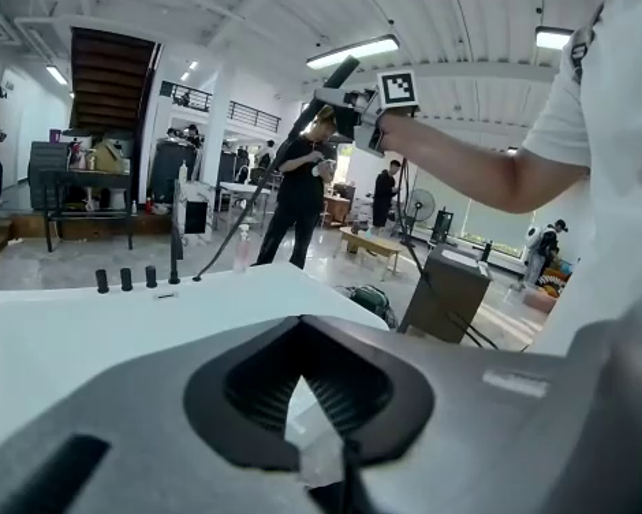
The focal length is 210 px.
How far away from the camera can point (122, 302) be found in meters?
0.59

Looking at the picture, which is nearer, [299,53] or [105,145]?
[105,145]

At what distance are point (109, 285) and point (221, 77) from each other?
3.01m

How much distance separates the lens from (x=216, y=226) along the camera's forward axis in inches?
125.20

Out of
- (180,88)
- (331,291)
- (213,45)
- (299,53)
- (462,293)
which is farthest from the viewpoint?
(180,88)

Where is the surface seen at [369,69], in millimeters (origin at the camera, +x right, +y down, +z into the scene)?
(814, -2703, 2272)

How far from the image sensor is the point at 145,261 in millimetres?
1733

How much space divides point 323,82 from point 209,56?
76.83 inches

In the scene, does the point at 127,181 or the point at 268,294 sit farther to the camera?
the point at 127,181

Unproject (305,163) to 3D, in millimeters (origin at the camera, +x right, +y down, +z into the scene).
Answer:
(-121, -785, 1612)

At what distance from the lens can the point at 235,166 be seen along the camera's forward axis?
3235mm

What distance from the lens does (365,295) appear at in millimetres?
1968

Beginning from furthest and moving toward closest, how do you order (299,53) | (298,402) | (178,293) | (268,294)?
(299,53) → (268,294) → (178,293) → (298,402)

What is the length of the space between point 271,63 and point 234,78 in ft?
2.34

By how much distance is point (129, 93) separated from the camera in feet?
6.33

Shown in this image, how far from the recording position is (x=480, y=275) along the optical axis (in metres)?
1.28

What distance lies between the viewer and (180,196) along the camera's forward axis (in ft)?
6.68

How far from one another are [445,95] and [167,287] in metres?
4.18

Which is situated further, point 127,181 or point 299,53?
point 299,53

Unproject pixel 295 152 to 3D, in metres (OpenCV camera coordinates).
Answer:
(-0.197, -0.862, 1.552)

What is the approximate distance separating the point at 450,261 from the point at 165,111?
4.74m

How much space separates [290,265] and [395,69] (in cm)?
302.0

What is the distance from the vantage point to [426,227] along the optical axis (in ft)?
18.52
